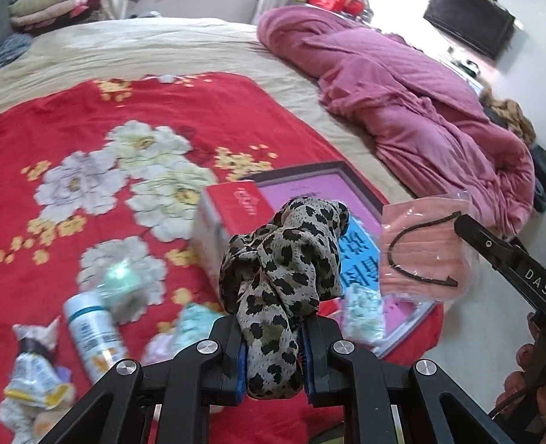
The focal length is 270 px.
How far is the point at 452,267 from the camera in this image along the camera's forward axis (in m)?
0.176

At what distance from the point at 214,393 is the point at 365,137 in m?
0.727

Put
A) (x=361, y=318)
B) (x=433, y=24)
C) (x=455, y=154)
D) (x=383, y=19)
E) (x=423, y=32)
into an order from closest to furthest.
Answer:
(x=361, y=318), (x=455, y=154), (x=433, y=24), (x=423, y=32), (x=383, y=19)

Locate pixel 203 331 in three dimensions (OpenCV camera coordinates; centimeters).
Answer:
(-6.2, 9.7, 21.8)

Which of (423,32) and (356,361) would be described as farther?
(423,32)

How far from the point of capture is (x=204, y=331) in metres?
0.219

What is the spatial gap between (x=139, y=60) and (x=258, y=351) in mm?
930

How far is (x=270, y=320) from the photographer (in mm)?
85

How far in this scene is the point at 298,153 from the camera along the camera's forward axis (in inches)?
20.39

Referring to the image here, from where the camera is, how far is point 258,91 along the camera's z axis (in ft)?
2.133

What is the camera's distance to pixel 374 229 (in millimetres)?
433

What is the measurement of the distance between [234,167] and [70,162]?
29.3cm

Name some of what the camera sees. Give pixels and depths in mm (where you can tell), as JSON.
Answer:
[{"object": "clear packet", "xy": [424, 252]}, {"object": "leopard-print scarf", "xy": [284, 258], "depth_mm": 95}]

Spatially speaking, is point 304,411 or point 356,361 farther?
point 304,411

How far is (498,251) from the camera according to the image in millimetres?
137

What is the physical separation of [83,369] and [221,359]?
9.01 inches

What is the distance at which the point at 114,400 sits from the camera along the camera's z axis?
0.050 meters

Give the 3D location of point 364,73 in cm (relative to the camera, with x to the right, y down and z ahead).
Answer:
(27.6, -45.2, 69.1)
